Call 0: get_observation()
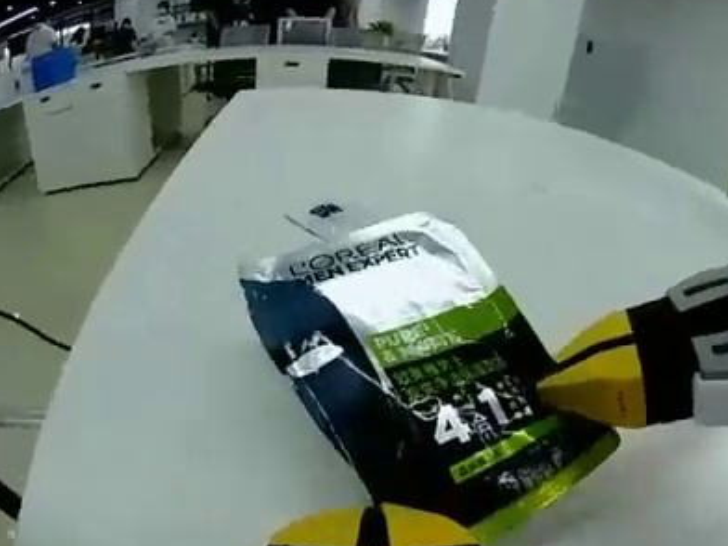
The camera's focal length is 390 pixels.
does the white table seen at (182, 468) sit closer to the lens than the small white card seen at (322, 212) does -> yes
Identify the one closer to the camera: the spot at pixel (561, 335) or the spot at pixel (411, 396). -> spot at pixel (411, 396)
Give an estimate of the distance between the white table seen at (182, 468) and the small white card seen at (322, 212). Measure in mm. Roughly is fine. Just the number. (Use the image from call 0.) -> 239
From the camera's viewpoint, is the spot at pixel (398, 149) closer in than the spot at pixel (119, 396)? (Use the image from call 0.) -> no
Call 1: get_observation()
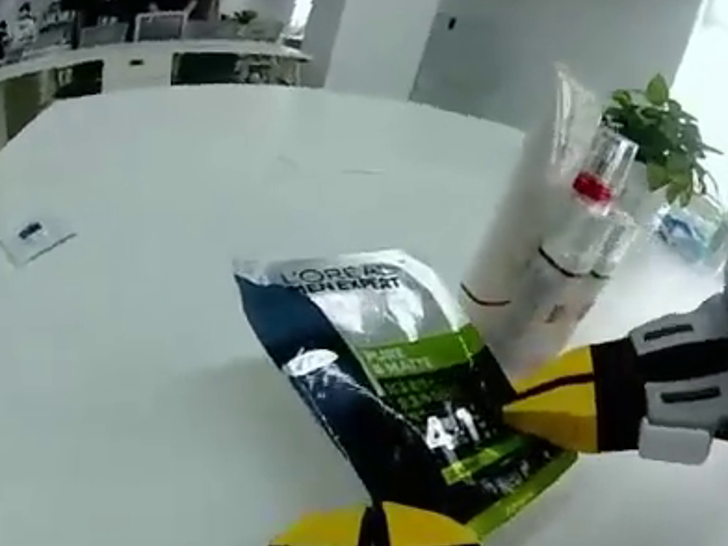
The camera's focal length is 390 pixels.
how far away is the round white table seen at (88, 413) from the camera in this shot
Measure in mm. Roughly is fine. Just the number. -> 152
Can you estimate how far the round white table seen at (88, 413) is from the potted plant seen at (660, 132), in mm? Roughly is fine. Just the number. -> 1135
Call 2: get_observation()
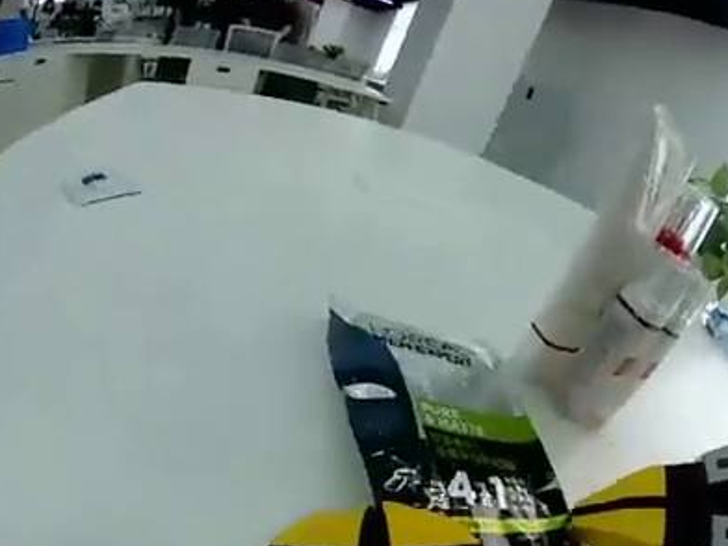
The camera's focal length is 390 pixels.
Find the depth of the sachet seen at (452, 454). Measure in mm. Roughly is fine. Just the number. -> 140
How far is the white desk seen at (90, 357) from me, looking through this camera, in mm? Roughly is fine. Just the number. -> 142
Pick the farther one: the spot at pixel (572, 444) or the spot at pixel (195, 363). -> spot at pixel (572, 444)
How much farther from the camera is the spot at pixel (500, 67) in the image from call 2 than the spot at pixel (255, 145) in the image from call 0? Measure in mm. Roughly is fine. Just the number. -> 1975
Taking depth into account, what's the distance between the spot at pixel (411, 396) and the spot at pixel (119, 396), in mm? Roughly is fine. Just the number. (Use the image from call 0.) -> 145
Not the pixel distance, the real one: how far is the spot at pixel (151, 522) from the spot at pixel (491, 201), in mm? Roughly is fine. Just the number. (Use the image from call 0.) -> 399
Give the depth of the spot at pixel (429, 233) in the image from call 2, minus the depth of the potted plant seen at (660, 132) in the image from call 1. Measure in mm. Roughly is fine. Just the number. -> -333
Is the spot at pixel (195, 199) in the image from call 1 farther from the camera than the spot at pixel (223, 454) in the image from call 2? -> yes
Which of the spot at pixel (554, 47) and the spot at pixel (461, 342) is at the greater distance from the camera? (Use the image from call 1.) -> spot at pixel (554, 47)
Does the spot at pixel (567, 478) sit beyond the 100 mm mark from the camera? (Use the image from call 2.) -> yes
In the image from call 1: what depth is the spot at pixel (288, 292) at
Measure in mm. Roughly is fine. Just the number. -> 179
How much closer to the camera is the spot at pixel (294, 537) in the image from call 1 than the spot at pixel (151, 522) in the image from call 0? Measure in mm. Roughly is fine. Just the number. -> 37
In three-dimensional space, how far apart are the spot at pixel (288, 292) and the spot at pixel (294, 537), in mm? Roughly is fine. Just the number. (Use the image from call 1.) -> 115
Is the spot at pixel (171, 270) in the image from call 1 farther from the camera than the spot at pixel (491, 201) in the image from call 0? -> no
